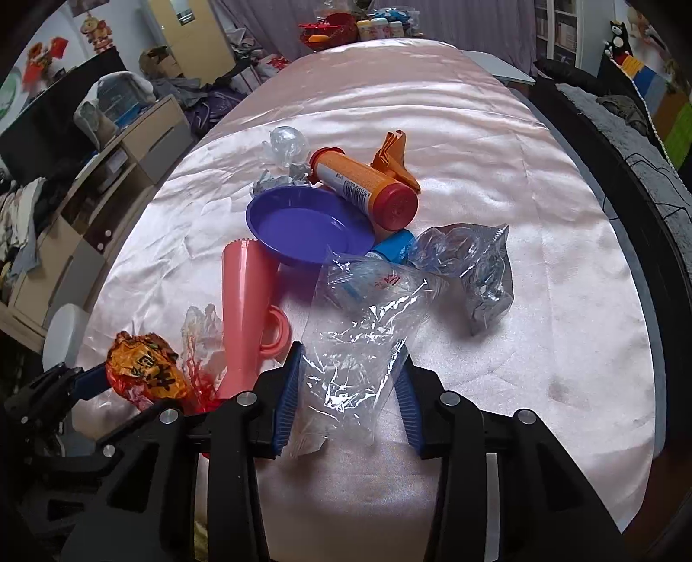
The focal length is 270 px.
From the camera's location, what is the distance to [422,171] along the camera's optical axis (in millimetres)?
194

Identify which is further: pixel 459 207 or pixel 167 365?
pixel 459 207

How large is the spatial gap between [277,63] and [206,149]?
205.6 cm

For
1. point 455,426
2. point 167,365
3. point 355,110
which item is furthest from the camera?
point 355,110

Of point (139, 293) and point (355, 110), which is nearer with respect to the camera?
point (139, 293)

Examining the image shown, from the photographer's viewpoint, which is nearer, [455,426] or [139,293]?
[455,426]

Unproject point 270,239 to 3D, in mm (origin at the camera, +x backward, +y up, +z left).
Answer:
(-138, 24, 40)

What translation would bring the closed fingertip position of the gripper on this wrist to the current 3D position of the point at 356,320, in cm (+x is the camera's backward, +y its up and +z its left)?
(2.4, 2.2, -0.3)

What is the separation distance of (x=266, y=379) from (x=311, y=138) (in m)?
0.257

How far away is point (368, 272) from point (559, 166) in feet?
0.727

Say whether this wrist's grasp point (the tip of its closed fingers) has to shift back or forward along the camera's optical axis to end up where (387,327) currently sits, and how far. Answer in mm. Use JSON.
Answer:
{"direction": "back", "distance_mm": 29}

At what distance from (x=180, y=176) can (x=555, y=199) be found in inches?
17.38

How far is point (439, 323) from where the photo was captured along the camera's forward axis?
0.430 ft

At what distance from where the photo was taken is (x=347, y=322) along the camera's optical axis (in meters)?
0.106

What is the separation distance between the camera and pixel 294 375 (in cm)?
9.7

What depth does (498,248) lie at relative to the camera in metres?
0.095

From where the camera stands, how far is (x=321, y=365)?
0.102m

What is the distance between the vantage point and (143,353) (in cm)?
11.2

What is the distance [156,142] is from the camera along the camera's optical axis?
1.077 metres

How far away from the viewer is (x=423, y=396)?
7.9cm

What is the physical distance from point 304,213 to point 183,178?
26.5 centimetres

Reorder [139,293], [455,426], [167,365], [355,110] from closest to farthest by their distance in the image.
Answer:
[455,426], [167,365], [139,293], [355,110]

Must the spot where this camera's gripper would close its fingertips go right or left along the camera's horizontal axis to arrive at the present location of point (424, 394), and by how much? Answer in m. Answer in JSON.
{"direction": "right", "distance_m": 0.025}

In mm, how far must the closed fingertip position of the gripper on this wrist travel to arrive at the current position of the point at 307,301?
45

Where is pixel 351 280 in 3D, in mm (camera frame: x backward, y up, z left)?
(-112, 2, -3)

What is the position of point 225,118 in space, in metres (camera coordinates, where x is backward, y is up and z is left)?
(-0.412, 0.328, 0.235)
